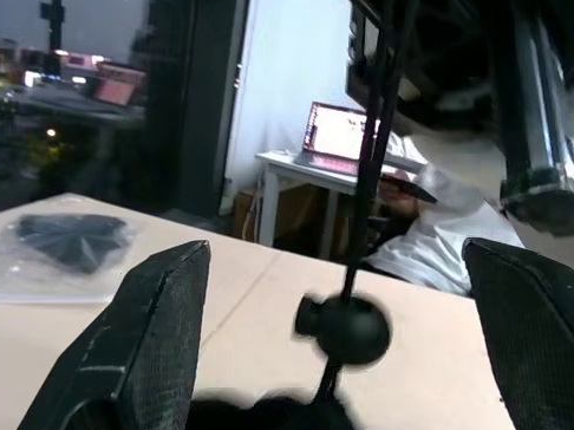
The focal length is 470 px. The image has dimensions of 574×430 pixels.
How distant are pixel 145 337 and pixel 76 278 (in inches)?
21.32

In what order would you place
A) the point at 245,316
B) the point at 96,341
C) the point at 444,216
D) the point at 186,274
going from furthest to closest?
the point at 444,216
the point at 245,316
the point at 186,274
the point at 96,341

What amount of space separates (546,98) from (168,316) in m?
0.079

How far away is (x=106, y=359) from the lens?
0.061m

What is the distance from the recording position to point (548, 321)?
2.72 inches

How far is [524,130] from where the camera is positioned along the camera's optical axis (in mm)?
87

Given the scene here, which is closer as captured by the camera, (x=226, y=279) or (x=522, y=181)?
(x=522, y=181)

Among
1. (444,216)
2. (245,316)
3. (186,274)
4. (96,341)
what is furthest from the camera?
(444,216)

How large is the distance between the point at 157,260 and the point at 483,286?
6.5cm

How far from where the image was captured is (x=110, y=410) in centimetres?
5.7

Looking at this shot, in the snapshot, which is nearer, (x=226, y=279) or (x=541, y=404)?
(x=541, y=404)

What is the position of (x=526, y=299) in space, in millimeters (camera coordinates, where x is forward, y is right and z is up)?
(76, 39, -14)

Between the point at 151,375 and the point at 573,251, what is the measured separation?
0.533ft

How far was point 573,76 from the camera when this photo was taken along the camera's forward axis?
0.345 feet

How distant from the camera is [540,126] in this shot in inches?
3.37

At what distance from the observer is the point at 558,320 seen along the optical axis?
67mm

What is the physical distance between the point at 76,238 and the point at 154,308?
2.075 ft

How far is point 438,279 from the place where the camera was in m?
1.020

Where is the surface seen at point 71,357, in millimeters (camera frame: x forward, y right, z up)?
(64, -29, -20)

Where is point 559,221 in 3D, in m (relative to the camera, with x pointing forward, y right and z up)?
(0.090, 0.053, -0.001)

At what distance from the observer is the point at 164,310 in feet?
0.242

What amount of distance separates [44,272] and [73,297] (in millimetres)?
66

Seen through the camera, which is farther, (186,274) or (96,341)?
(186,274)
